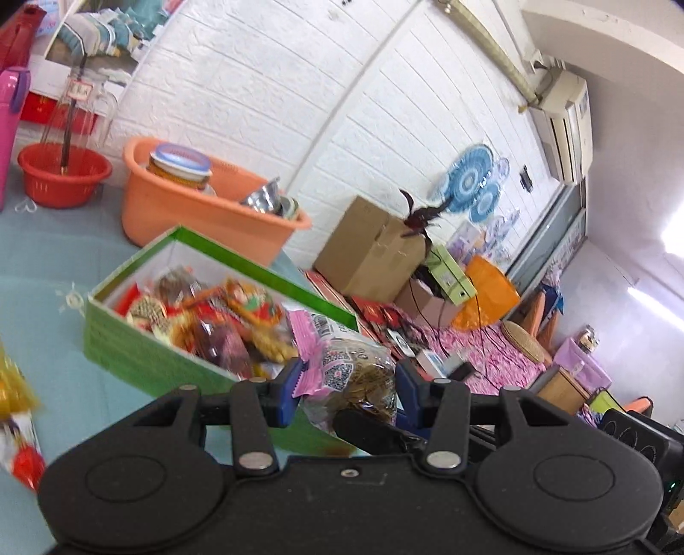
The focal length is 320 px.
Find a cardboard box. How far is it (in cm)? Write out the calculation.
Pixel: (367, 259)
Edges: (346, 295), (396, 217)
Size in pixels = sqrt((396 - 346)^2 + (295 - 217)^2) = 93 px
Real size ≈ 25.2 cm
Depth = focal length * real size / size in pixels = 320 * 25.2 / 93 = 86.7 cm
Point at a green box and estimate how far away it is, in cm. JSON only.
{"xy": [440, 263], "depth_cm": 103.0}
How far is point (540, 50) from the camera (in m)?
0.80
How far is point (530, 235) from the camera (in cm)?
190.4
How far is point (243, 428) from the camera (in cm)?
7.2
